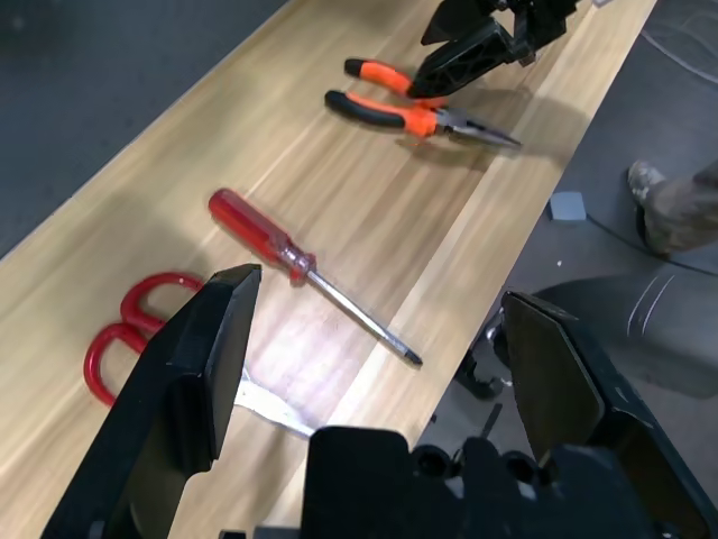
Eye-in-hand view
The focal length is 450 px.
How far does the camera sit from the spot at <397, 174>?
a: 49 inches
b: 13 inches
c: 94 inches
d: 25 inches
b
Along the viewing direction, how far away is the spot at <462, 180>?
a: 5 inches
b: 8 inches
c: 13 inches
c
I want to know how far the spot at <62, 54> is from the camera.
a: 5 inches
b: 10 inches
b
